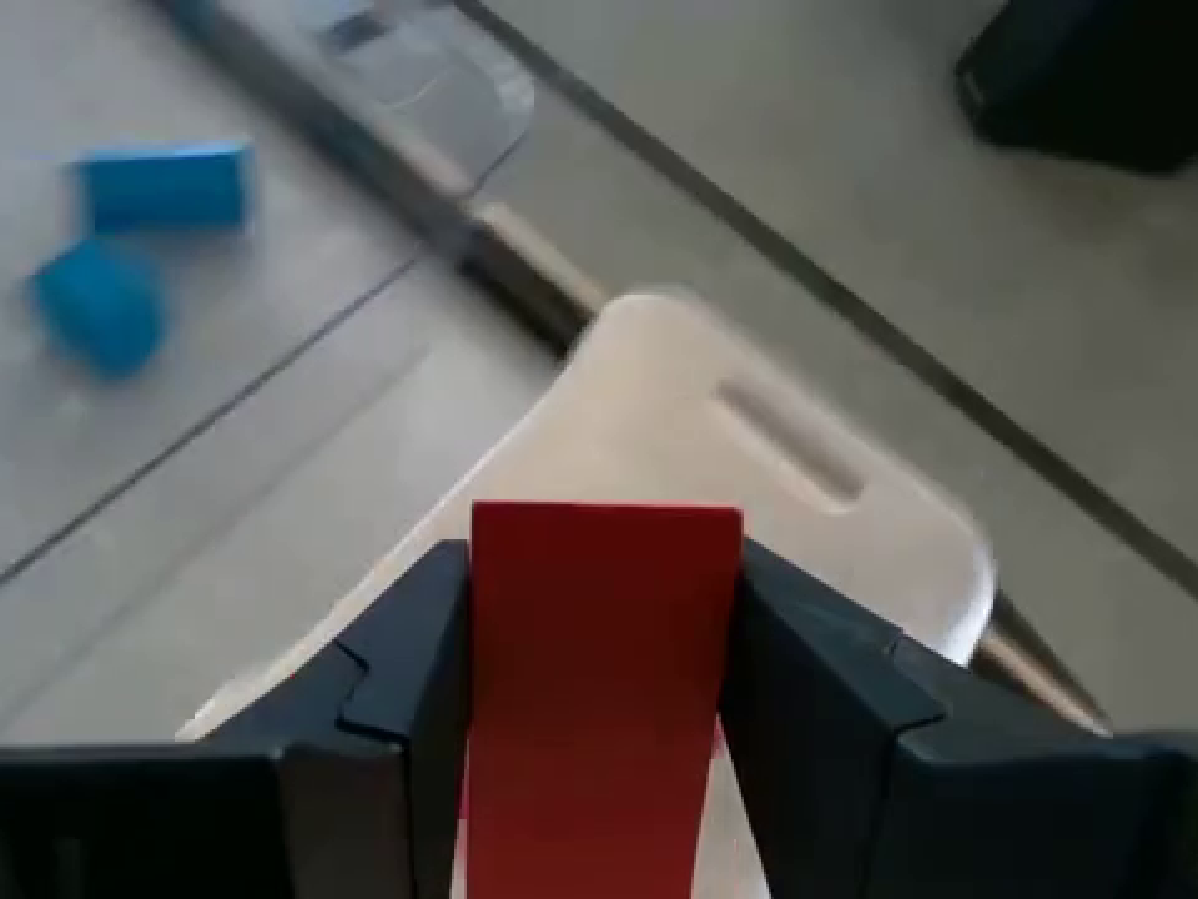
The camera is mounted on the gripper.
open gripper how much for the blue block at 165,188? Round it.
1 inch.
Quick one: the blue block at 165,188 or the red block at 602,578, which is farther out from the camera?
The blue block.
